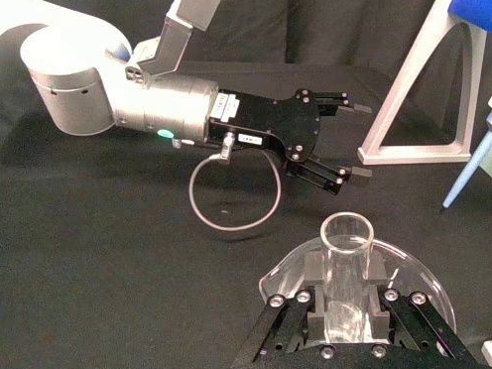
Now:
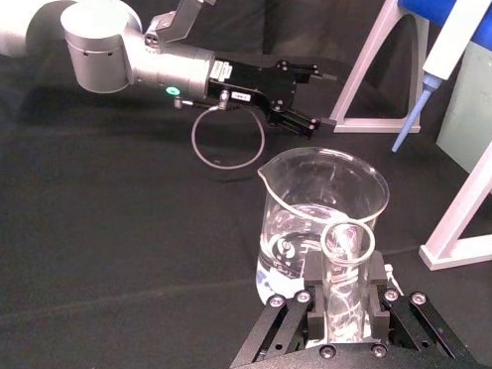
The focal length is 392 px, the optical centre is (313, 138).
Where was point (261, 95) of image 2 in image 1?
[275, 139]
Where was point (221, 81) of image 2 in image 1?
[225, 122]
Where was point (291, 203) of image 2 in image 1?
hidden
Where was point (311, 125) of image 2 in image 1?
[339, 178]
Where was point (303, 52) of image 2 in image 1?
[331, 58]
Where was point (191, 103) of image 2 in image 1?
[193, 143]
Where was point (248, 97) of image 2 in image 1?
[259, 140]
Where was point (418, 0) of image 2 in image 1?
[475, 7]
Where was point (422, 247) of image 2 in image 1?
[487, 343]
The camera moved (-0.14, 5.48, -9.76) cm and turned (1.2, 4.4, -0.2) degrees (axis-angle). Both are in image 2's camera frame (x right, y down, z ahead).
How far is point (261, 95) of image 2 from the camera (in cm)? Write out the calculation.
Same point in image 1: (275, 139)
Lens distortion: small
Without the rotation = (275, 139) rotated by (-1.2, -4.4, 0.2) degrees = (244, 147)
Shift in y = 147 - 95 = 52 px
Pixels from centre = 147 - 138 = 9 px
Depth = (focal length * move down - pixels from centre * move ahead) / shift = (392 * 5.48 - 9 * (-9.76)) / 52 = (2148.16 - (-87.84)) / 52 = 2236 / 52 = 43.0 cm
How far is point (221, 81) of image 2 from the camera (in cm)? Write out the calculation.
Same point in image 1: (225, 122)
Lens distortion: small
Without the rotation = (225, 122) rotated by (-1.2, -4.4, 0.2) degrees = (193, 130)
Shift in y = 130 - 81 = 49 px
Pixels from centre = 130 - 138 = -8 px
Depth = (focal length * move down - pixels from centre * move ahead) / shift = (392 * 5.48 - (-8) * (-9.76)) / 49 = (2148.16 - 78.08) / 49 = 2070.08 / 49 = 42.2 cm
